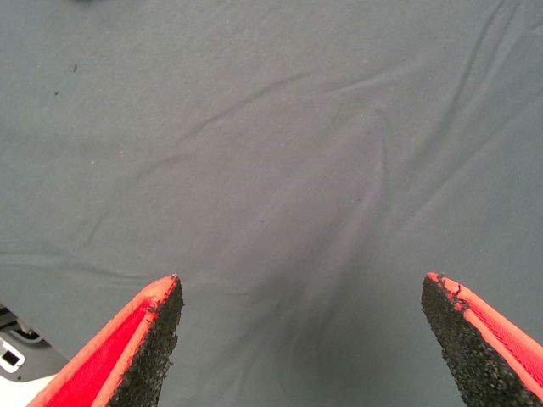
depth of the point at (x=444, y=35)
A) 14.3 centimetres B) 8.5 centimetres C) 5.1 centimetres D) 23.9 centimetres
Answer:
D
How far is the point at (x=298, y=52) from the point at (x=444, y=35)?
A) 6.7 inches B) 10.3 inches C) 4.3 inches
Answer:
C
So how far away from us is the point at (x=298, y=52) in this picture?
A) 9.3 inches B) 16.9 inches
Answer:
A
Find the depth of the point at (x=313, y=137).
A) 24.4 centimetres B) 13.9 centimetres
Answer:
A
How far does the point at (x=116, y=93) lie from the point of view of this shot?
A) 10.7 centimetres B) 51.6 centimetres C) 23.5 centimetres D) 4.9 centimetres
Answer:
C
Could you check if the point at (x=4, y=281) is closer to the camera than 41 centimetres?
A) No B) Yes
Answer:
B
